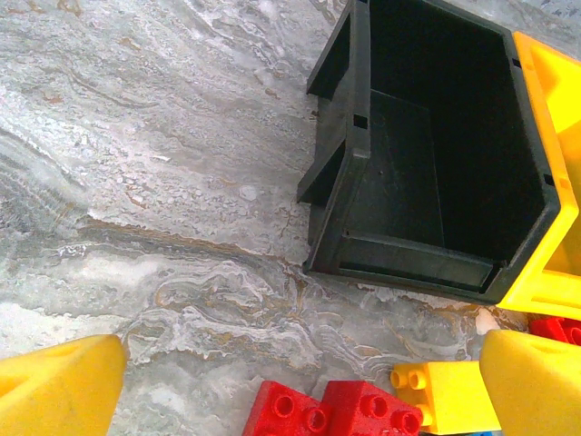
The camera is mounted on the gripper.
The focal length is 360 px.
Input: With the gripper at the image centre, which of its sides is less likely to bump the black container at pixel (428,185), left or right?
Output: left
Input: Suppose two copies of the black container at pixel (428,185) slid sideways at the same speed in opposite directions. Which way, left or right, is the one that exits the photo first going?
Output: right
